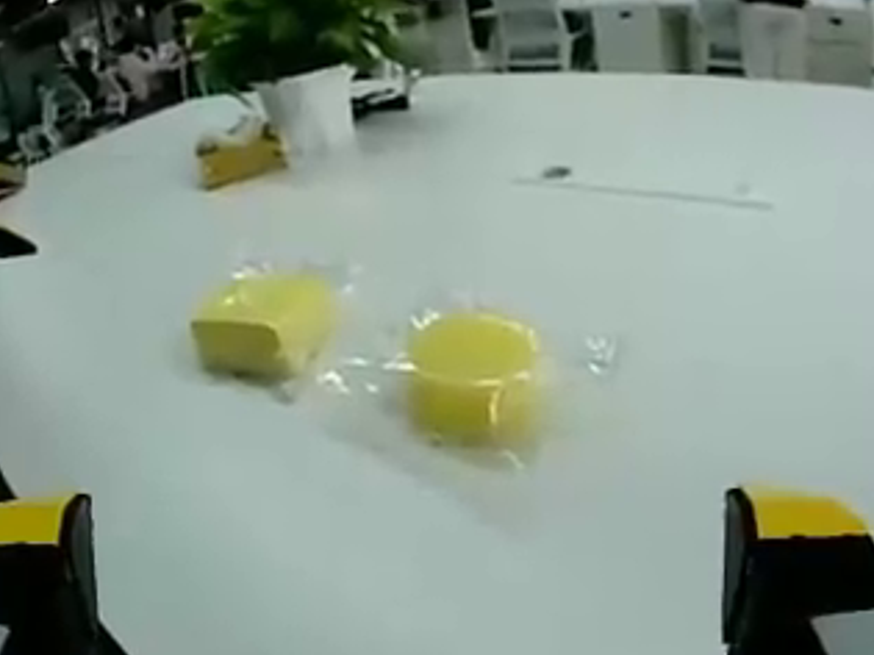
**Question:** Scanning the image column by column from right to left, which do you reach first, the yellow silicone block near (473, 362) or the potted plant?
**Answer:** the yellow silicone block

**Question:** Suppose the potted plant slid a tiny bit left within the picture. Would its on-screen distance from the yellow silicone block near (473, 362) grow?
**Answer:** yes

**Question:** Were the two exactly the same model, which would appear tinier in this gripper's view, the potted plant or the yellow silicone block near (473, 362)?
**Answer:** the potted plant

**Question:** Which would a tape measure from the camera show a smaller reading for, the potted plant or the yellow silicone block near (473, 362)?
**Answer:** the yellow silicone block

